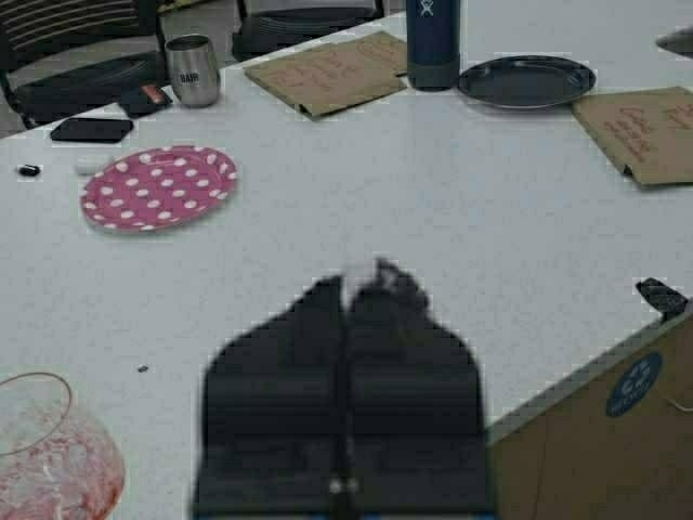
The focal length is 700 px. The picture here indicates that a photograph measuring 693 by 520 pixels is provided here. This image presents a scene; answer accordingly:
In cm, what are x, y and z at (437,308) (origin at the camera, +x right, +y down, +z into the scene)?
(6.6, 6.6, 73.8)

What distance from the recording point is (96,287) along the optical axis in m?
0.81

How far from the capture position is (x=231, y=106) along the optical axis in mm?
1156

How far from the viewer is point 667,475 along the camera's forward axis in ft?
3.50

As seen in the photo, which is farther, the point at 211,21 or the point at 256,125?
the point at 211,21

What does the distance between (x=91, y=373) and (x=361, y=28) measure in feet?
3.05

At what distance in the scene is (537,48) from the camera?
1258mm

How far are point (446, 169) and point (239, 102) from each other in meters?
0.41

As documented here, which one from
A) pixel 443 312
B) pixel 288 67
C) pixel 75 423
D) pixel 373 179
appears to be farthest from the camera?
pixel 288 67

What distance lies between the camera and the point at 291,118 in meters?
1.10

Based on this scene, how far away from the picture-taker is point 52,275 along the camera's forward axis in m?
0.84

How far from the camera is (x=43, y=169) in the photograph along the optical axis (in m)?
1.04

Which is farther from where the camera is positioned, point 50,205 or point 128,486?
point 50,205

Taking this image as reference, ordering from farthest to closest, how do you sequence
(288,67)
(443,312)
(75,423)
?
1. (288,67)
2. (443,312)
3. (75,423)

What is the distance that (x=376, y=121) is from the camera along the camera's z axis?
42.30 inches

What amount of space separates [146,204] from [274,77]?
372 millimetres

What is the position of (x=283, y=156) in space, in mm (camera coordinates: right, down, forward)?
(-133, -129, 1011)

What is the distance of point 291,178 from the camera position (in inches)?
37.88

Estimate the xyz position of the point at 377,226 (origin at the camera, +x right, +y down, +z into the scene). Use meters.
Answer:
(0.002, -0.023, 0.858)

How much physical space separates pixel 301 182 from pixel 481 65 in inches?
16.42

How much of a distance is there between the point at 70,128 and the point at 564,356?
865mm

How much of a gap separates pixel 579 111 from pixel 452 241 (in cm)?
35.1

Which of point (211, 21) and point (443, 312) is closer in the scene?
point (443, 312)
